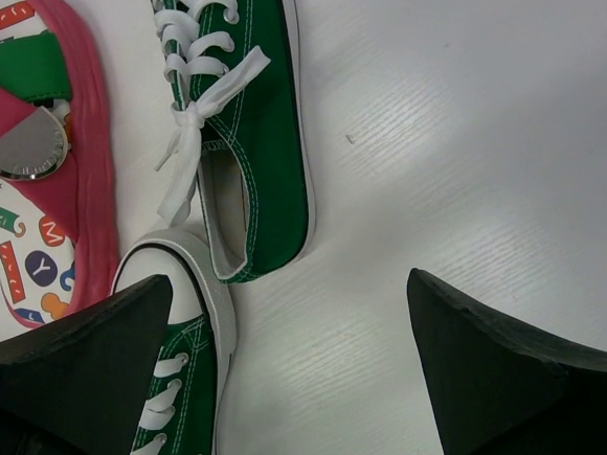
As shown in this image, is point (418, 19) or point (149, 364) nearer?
point (149, 364)

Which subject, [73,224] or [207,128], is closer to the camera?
[207,128]

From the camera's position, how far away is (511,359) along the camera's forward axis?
0.075m

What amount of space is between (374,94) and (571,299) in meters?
0.183

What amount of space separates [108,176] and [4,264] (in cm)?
9.8

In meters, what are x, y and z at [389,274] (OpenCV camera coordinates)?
(0.059, 0.032, 0.283)

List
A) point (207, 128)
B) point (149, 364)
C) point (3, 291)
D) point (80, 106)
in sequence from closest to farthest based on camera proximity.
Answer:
point (149, 364), point (207, 128), point (80, 106), point (3, 291)

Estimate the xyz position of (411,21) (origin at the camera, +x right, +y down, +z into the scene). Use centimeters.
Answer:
(6.9, -13.1, 26.2)

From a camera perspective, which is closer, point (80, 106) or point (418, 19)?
point (418, 19)

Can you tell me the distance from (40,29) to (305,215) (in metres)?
0.218

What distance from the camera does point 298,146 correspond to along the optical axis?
0.257 metres

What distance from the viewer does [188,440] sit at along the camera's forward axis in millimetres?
271

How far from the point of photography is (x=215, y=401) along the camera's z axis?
0.287m

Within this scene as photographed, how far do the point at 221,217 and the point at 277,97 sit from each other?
0.085 metres

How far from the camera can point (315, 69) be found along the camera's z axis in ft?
0.907

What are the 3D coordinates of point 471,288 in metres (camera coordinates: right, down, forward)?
(0.111, 0.040, 0.273)

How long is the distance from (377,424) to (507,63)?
0.258m

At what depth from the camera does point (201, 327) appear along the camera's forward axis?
0.892ft

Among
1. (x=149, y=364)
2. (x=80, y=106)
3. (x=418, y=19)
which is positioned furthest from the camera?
(x=80, y=106)

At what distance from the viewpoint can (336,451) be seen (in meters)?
0.305

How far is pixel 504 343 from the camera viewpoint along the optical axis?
0.265ft

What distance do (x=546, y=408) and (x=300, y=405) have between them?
0.266m

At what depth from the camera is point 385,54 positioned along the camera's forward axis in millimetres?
267
